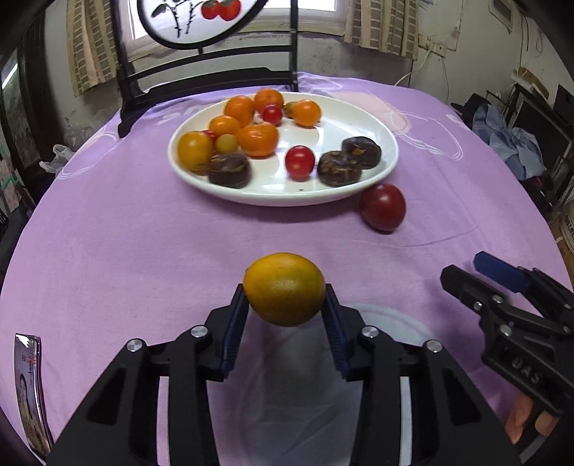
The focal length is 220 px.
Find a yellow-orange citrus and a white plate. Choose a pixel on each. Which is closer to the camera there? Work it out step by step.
Yellow-orange citrus: at (284, 289), depth ~ 9.6 cm
White plate: at (377, 179), depth ~ 15.8 cm
Comparison: 9.6 < 15.8
Closer: yellow-orange citrus
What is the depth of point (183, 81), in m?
0.323
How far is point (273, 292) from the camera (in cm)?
9.6
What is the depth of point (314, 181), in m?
0.198
